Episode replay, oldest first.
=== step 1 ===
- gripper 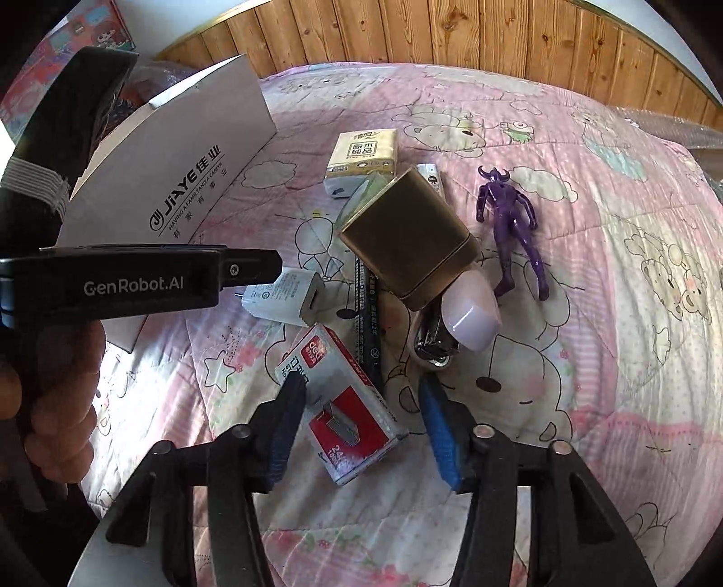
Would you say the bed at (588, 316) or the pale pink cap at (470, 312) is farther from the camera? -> the bed
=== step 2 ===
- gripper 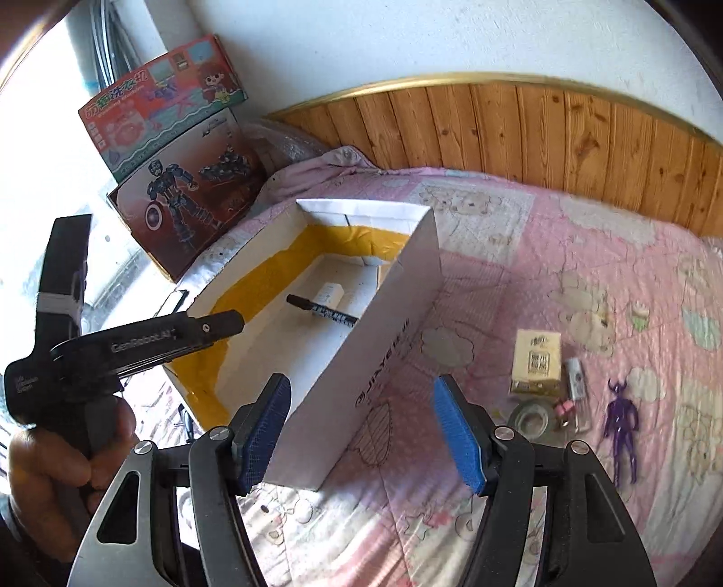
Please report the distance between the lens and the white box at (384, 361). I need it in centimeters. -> ~27.0 cm
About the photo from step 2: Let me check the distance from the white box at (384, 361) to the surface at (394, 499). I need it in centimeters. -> ~13.9 cm
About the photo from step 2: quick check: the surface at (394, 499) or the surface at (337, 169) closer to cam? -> the surface at (394, 499)
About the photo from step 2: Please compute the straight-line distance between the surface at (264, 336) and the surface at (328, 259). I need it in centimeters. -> ~16.9 cm
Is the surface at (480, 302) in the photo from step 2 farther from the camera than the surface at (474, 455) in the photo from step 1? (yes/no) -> yes
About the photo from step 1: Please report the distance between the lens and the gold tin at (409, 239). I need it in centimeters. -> ~11.7 cm
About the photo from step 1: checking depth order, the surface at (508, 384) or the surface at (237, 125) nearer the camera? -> the surface at (508, 384)
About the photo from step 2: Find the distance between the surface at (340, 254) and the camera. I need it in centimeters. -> ~44.8 cm
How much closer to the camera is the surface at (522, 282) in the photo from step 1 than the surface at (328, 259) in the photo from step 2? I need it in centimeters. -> 31.8 cm
